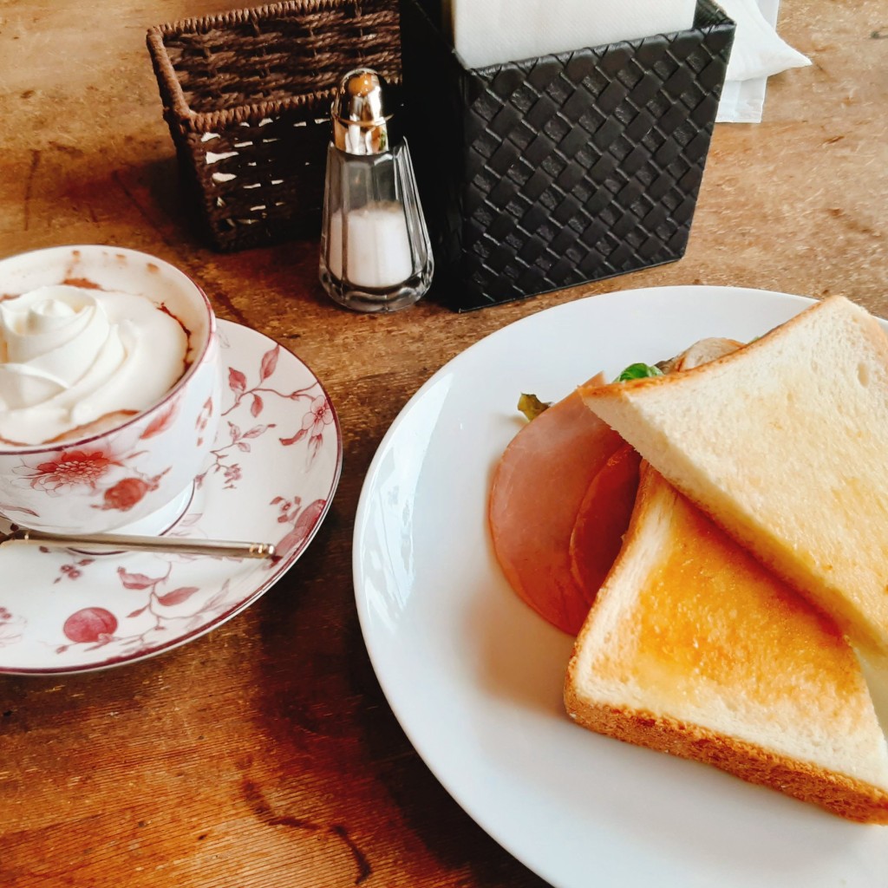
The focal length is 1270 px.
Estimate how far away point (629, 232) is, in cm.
49.2
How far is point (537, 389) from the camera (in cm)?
43.5
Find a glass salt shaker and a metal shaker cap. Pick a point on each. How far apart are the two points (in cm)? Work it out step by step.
Glass salt shaker: pixel (371, 205), depth: about 46.6 cm
Metal shaker cap: pixel (362, 113), depth: about 44.1 cm
Gap across the image: about 2.7 cm
Depth gap = 46.6 - 44.1 = 2.5 cm
Total distance = sqrt(gap across the image^2 + depth gap^2) = sqrt(2.7^2 + 2.5^2) = 3.7 cm
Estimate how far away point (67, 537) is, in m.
0.383
